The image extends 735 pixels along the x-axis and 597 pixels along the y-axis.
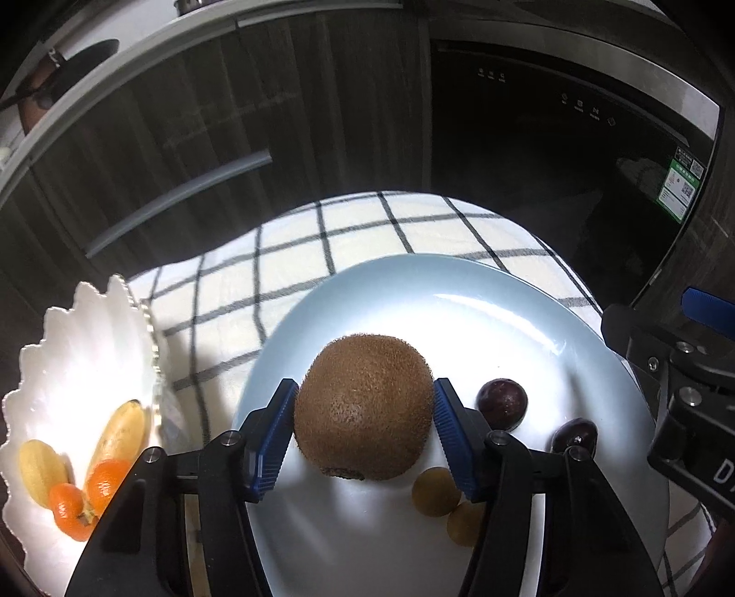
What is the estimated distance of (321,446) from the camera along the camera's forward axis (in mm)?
92

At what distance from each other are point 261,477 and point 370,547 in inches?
3.33

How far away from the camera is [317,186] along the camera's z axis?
2.206ft

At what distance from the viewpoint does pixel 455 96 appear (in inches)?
18.05

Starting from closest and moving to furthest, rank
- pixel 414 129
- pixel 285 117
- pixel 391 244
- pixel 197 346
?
pixel 197 346
pixel 391 244
pixel 285 117
pixel 414 129

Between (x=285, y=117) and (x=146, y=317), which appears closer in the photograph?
(x=146, y=317)

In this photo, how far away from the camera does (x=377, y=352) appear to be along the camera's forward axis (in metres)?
0.11

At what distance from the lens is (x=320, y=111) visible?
20.44 inches

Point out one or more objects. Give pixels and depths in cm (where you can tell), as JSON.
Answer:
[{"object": "pale blue plate", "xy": [459, 294], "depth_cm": 17.1}, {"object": "white scalloped bowl", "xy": [87, 330]}, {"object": "brown kiwi", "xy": [365, 406], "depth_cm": 9.2}, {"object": "checked cloth", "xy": [367, 229], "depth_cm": 23.9}]

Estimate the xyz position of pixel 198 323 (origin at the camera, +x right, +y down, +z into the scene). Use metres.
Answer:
(-0.133, 0.010, 0.198)

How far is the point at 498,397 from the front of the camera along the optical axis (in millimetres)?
118

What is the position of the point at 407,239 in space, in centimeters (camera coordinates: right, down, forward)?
(3.6, -5.9, 22.6)

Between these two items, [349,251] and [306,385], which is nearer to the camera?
[306,385]

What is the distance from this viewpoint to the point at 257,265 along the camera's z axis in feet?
0.75

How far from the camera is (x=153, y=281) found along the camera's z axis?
241 millimetres

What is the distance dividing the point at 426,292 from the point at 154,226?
71.1cm

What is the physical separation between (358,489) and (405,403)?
0.209 ft

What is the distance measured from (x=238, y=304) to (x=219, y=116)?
0.52m
